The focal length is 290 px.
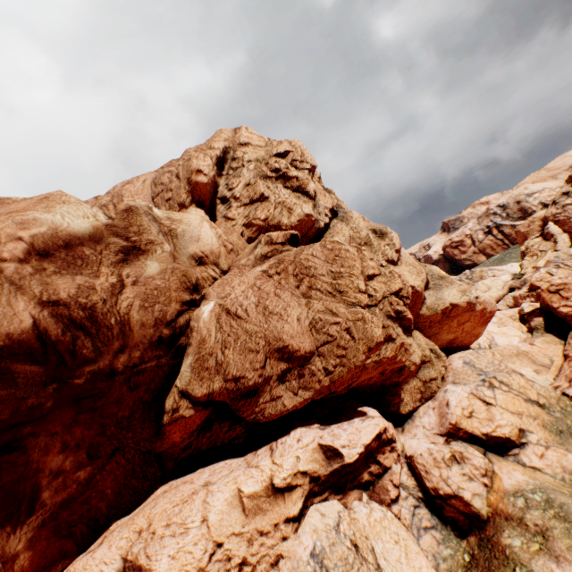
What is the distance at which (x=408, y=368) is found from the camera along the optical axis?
763 inches

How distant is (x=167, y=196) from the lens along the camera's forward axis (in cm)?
1988

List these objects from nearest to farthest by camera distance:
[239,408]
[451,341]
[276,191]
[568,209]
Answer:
[239,408] < [276,191] < [451,341] < [568,209]

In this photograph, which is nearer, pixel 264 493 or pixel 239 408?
pixel 264 493

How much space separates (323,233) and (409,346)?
33.2ft

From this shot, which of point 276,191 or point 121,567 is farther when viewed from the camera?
point 276,191

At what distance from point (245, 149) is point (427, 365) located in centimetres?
2109

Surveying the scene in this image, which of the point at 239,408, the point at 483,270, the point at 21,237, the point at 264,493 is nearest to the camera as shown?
the point at 21,237

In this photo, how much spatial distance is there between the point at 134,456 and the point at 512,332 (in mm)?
31233

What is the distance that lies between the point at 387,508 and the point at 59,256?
19.0 m

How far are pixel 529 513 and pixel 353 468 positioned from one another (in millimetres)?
7553

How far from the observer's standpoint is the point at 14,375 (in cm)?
822

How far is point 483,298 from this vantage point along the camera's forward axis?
20719 millimetres

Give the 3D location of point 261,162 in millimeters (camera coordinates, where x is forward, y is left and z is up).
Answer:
(22266, 1913, 9637)

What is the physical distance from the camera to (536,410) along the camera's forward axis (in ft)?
54.9

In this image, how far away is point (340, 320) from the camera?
558 inches

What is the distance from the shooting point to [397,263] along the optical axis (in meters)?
20.0

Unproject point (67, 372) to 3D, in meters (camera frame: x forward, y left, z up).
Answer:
(9.41, 7.19, -2.84)

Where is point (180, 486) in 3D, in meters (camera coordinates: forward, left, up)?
(12.98, 4.81, -9.11)

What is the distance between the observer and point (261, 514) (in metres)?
11.6

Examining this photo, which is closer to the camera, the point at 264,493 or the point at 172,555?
the point at 172,555

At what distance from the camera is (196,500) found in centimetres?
1143

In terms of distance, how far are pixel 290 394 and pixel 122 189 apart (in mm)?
19562
